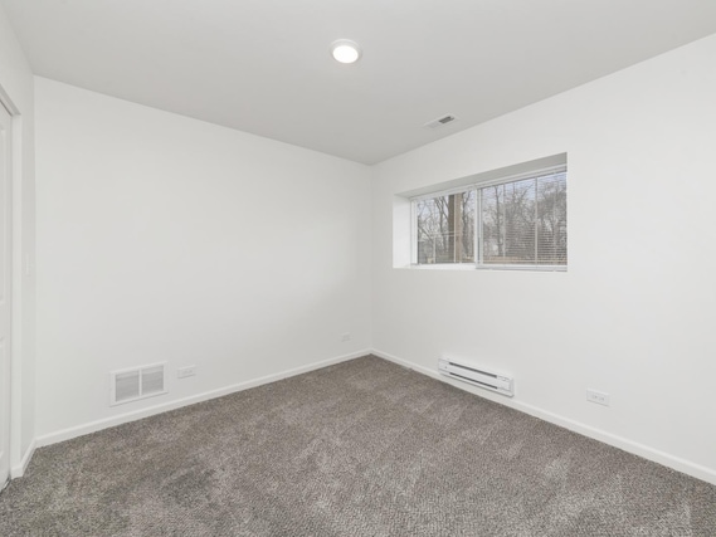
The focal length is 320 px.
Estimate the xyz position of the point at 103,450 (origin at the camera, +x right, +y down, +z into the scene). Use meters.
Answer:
(-1.68, 1.22, 2.24)

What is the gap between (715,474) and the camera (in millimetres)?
1692

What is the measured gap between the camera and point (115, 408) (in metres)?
2.58

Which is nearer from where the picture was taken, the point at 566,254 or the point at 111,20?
the point at 111,20

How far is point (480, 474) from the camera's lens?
6.14 feet

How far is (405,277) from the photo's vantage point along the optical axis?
3.73 metres

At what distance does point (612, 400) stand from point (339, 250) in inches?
114

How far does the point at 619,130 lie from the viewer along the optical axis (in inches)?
80.1

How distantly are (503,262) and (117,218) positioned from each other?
3.26 m

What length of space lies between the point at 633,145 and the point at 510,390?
2.00 m

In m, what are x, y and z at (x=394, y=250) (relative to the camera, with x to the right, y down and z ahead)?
(0.46, -0.21, 3.89)

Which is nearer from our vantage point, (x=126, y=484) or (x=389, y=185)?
(x=126, y=484)

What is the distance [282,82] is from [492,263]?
7.77 ft

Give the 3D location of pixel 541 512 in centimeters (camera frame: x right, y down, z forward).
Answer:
(93, 123, 158)

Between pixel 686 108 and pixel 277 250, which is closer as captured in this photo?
pixel 686 108

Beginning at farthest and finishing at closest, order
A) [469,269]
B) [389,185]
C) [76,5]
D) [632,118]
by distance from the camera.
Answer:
[389,185] > [469,269] > [632,118] > [76,5]

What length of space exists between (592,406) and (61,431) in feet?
12.3

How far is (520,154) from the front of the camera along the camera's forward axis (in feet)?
8.43

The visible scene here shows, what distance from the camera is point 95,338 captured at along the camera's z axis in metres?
2.50

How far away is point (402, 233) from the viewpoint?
3.97m

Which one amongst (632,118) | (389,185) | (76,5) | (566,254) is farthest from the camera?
(389,185)

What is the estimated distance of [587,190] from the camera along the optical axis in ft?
7.23

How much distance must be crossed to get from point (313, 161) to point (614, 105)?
108 inches
